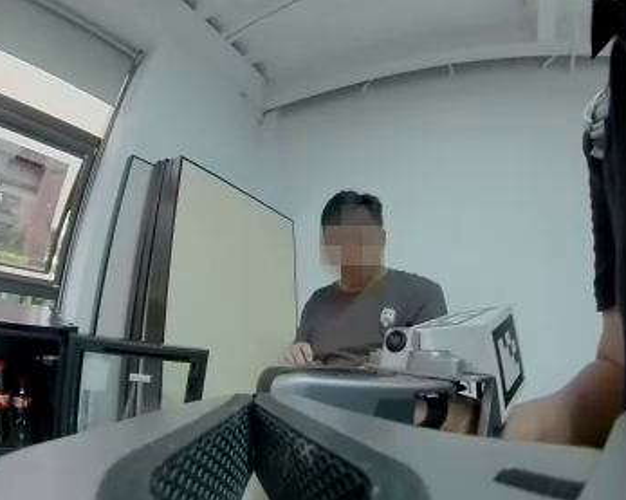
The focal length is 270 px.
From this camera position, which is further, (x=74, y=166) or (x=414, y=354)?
(x=74, y=166)

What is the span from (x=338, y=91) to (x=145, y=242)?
1.652 meters

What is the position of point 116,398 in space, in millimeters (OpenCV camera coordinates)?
(-523, 411, 556)

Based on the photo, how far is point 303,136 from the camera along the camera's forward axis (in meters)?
1.879

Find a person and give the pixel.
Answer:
(367, 302)

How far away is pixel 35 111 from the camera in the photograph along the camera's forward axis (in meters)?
0.853

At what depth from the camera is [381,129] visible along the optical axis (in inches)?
64.91

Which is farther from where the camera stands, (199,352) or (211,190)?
(211,190)

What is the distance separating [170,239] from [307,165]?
3.755ft

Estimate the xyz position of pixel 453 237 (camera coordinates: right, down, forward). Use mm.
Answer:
(712, -68, 1364)

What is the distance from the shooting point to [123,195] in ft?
3.401

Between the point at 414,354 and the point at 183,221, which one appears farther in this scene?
the point at 183,221

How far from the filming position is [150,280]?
3.049 feet

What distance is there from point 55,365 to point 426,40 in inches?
92.91

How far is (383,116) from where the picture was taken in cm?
166.1

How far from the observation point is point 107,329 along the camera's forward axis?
36.07 inches

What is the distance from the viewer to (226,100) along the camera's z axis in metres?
1.718

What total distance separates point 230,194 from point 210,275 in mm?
438

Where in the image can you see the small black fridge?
(0, 394)
